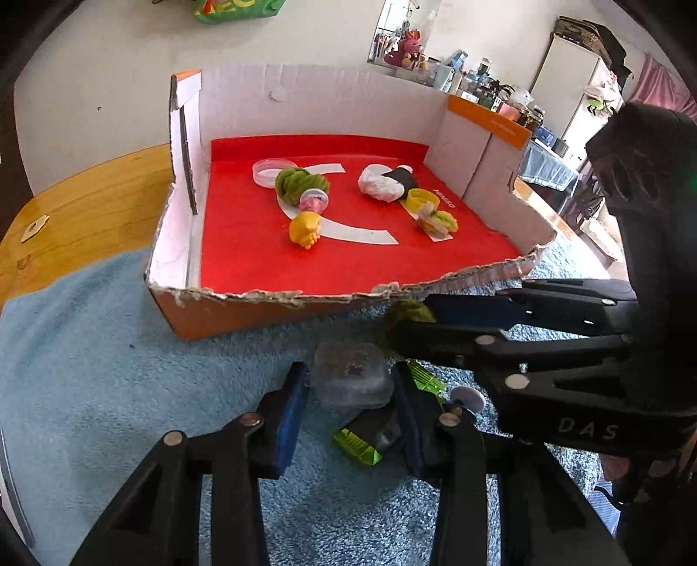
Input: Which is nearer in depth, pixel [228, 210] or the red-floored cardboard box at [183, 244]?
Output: red-floored cardboard box at [183, 244]
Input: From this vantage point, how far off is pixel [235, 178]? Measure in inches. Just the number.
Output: 8.3
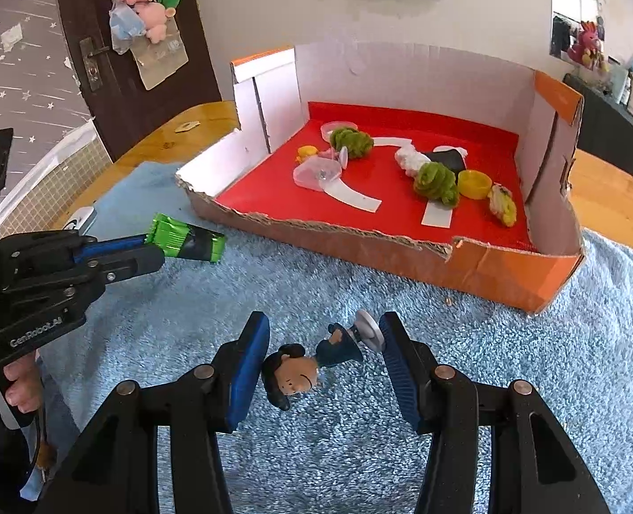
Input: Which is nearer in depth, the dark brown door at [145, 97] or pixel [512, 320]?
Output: pixel [512, 320]
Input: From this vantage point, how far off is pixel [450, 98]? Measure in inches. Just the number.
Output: 9.0
